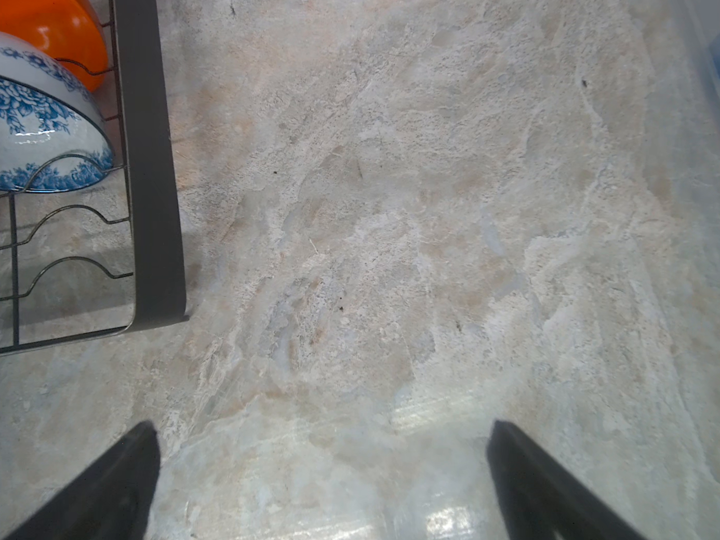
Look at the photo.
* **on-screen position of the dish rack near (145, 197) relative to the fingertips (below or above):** above
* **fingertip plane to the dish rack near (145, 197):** 0.137 metres
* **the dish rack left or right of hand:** left
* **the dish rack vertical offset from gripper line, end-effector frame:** up 0.016 metres
